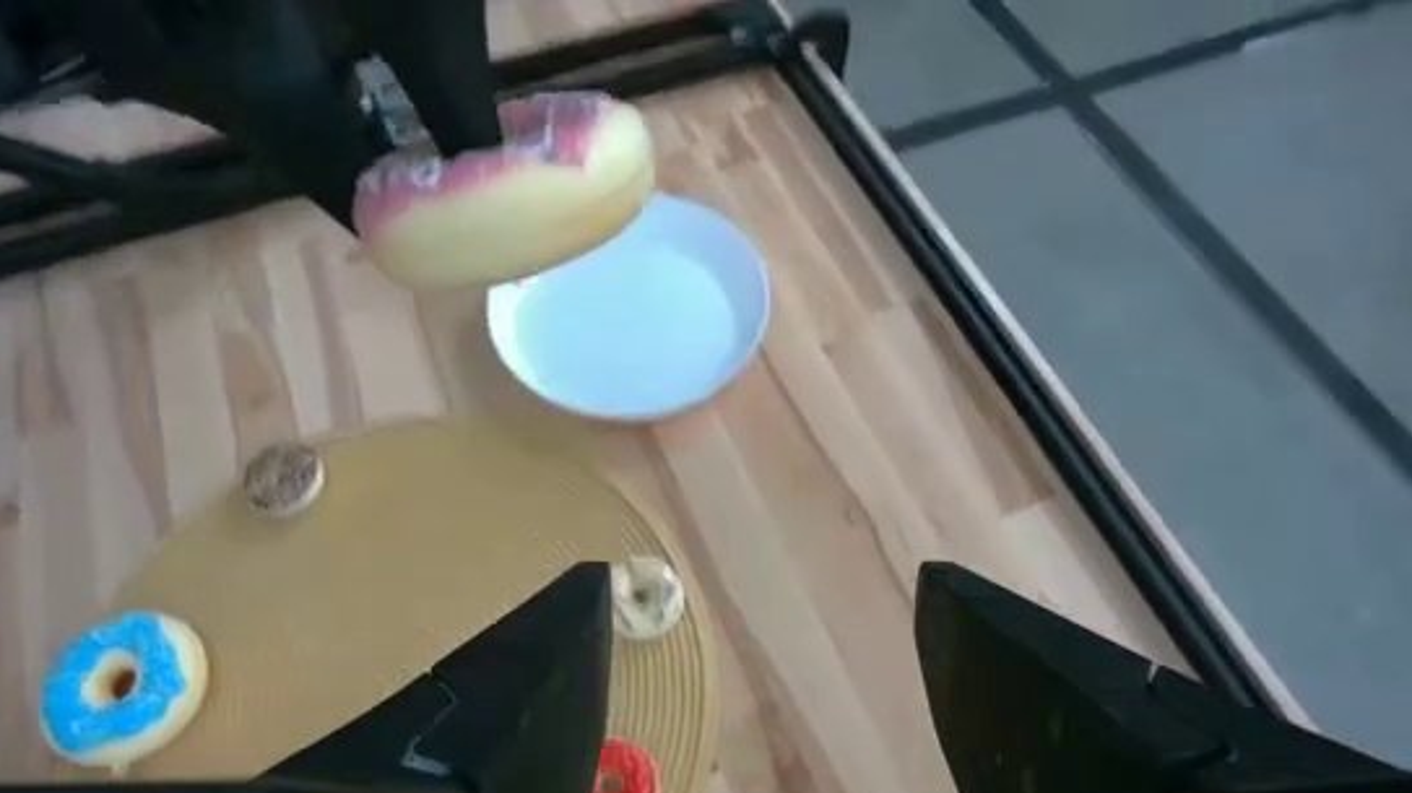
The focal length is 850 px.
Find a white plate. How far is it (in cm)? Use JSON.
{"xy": [627, 334], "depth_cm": 59.8}
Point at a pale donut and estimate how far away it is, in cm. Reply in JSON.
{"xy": [471, 219], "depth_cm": 20.0}
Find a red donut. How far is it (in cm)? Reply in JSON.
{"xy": [627, 776], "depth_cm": 44.1}
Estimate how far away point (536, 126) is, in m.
0.209
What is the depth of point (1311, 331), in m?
1.682
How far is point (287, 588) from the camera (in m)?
0.507
